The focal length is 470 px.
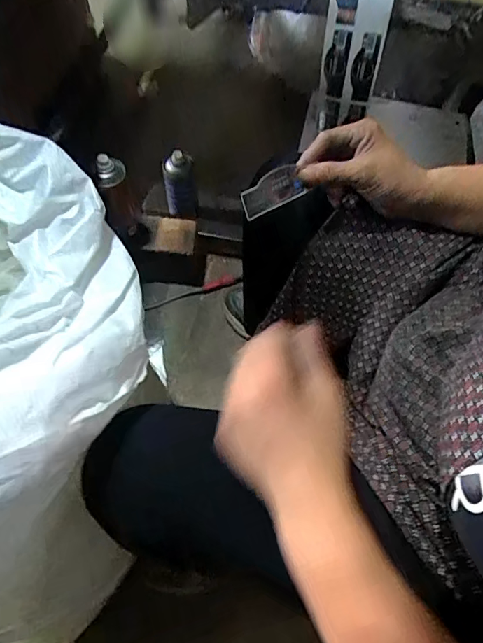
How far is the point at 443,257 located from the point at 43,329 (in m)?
0.37

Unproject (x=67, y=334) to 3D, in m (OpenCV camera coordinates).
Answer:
(-0.139, 0.010, 0.380)

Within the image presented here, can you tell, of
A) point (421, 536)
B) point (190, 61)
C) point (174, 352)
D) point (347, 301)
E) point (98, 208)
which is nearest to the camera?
point (421, 536)

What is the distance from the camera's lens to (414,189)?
16.84 inches

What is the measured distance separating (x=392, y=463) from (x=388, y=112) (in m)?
1.03

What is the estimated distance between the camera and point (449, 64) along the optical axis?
4.087 feet

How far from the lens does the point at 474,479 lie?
265mm

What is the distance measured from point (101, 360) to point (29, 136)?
0.22 metres

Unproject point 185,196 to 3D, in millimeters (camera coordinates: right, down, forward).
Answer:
(-113, -255, 967)

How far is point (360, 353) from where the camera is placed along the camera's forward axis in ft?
1.56

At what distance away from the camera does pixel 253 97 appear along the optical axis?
128.5cm

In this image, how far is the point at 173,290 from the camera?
3.105ft

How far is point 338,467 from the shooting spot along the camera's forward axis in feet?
0.92

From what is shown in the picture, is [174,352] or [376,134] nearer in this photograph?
[376,134]

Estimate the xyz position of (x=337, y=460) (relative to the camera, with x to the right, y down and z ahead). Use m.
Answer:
(0.058, 0.084, 0.282)

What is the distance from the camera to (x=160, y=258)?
0.90 m

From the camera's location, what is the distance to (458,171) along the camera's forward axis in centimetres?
43.1

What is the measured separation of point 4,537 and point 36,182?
29.6 cm

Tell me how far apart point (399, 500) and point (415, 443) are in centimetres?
4.7

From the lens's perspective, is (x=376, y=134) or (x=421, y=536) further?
(x=376, y=134)

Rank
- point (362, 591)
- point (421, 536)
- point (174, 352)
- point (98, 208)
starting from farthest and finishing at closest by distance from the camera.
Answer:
point (174, 352), point (98, 208), point (421, 536), point (362, 591)

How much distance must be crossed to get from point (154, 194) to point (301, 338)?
0.81 m

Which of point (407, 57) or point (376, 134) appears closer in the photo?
point (376, 134)
